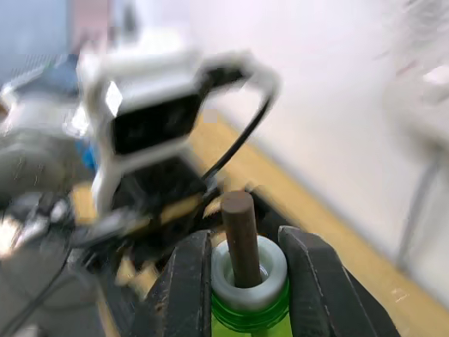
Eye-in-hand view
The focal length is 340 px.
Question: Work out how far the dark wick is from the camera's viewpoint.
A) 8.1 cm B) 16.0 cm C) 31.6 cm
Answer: A

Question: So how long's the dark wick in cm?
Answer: 2.6 cm

